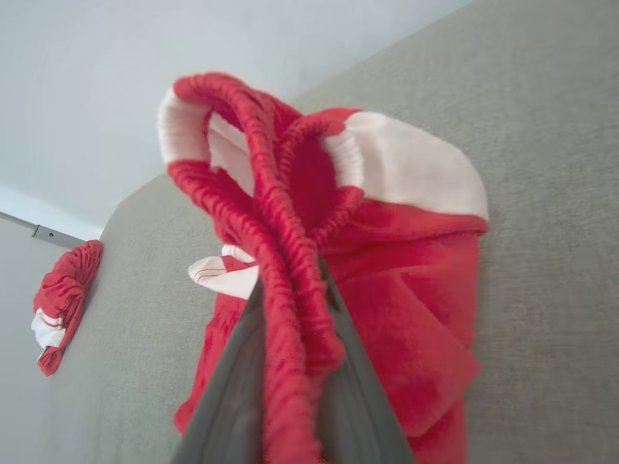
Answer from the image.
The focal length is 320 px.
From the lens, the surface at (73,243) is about 109.5 cm away.
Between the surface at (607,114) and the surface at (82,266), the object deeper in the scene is the surface at (82,266).
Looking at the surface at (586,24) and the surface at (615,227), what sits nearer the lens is the surface at (615,227).
